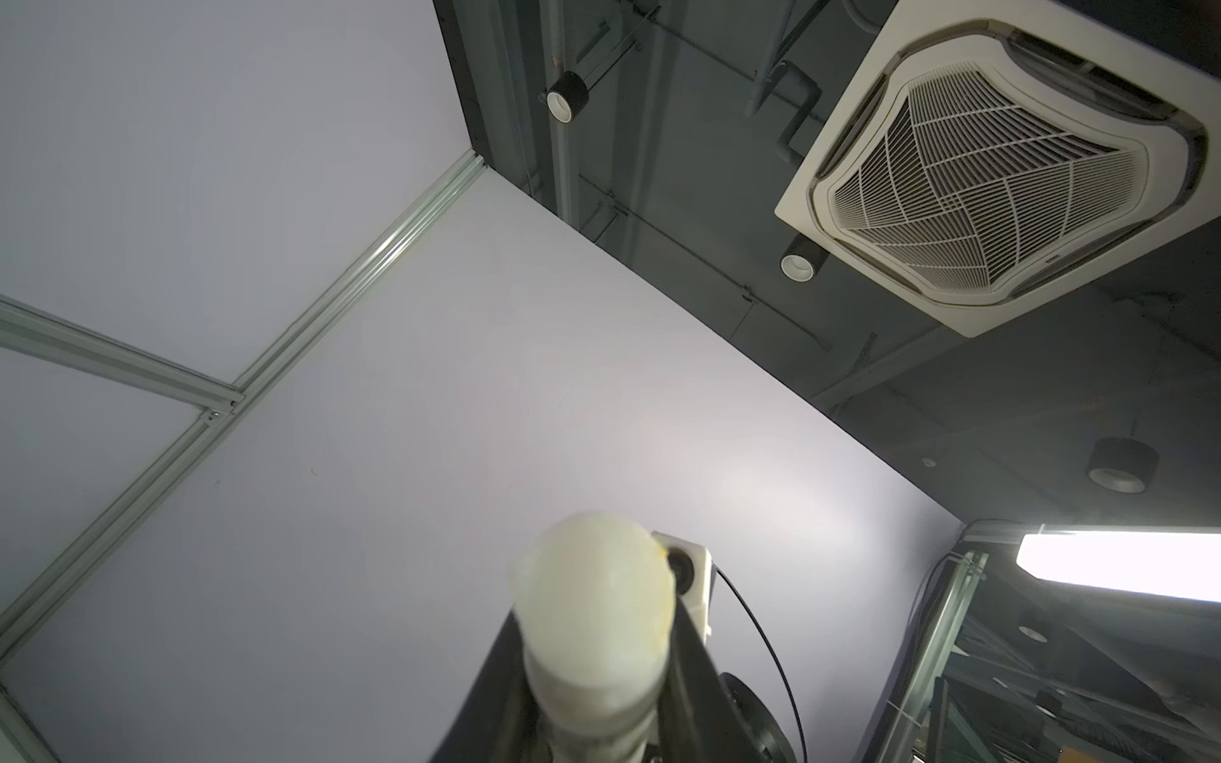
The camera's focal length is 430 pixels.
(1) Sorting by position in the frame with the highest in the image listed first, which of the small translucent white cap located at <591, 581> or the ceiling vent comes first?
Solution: the ceiling vent
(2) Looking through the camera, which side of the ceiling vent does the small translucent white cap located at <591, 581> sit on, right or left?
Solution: left
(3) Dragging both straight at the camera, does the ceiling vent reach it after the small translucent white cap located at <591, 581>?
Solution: yes
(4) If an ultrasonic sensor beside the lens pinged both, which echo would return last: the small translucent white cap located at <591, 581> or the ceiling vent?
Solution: the ceiling vent
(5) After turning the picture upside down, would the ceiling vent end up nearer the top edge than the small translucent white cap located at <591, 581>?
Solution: no
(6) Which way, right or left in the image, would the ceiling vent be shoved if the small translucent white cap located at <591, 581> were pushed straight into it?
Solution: right
